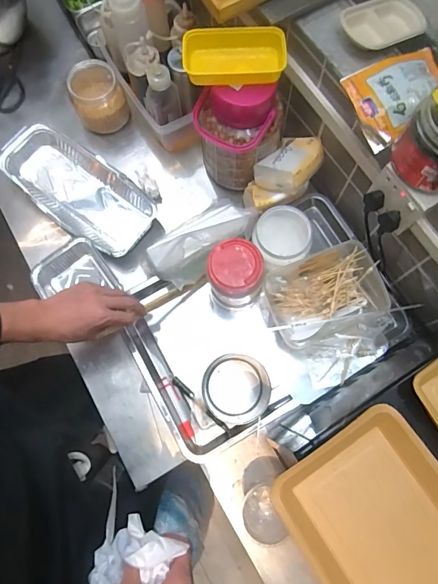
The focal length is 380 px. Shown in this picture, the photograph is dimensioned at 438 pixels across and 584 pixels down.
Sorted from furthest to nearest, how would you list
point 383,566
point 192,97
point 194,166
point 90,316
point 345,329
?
point 194,166, point 192,97, point 345,329, point 90,316, point 383,566

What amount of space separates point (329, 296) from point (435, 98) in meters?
0.344

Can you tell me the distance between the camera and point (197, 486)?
50.82 inches

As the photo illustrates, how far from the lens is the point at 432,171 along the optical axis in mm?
483

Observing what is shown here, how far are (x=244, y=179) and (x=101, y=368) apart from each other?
464mm

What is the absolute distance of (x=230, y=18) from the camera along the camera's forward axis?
0.598 metres

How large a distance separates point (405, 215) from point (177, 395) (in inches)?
19.32

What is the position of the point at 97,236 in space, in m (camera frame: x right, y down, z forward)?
(-0.247, -0.114, 0.781)

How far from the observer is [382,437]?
441 millimetres

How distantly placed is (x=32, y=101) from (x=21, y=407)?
2.252 feet

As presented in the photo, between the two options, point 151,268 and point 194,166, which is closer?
point 151,268

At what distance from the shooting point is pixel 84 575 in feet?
1.395

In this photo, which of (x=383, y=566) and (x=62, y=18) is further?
(x=62, y=18)

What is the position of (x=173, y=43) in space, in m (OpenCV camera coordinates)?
(-0.089, -0.482, 0.737)

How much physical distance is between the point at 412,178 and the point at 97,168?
60.9 centimetres

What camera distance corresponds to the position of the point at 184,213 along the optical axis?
807mm

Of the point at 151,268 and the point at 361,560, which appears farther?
the point at 151,268

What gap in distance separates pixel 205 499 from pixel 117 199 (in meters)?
1.054

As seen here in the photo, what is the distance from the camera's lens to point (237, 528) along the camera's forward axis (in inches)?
27.27

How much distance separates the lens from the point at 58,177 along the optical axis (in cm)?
82.1

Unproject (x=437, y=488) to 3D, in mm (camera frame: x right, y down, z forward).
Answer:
(242, 218, 423)

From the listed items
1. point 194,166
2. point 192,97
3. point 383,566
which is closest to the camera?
point 383,566

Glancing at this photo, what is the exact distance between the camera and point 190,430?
2.268ft
